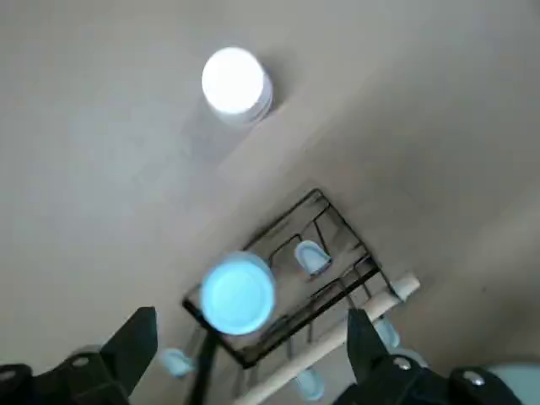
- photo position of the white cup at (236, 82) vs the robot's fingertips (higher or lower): higher
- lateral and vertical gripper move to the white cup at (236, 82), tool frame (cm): 2.6 to the left, 14.4 up
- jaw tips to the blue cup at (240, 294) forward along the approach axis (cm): 8.8
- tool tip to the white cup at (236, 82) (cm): 21.5
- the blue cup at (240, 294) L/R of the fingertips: left
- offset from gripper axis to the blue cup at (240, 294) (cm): 1.7 to the left, 2.6 down
